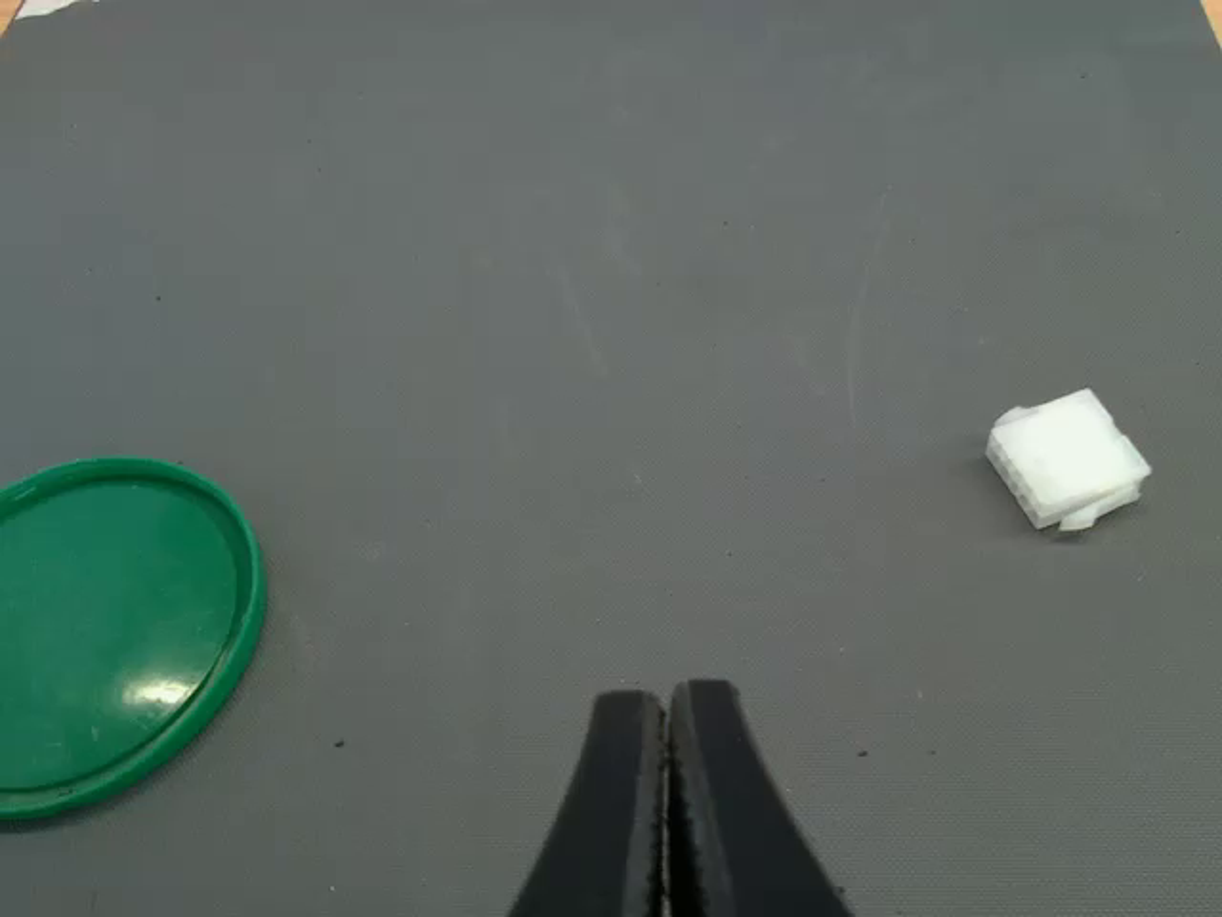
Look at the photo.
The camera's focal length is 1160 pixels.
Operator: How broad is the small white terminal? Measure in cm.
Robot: ~2.6cm
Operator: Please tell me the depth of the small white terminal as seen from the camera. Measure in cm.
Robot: ~24.8cm
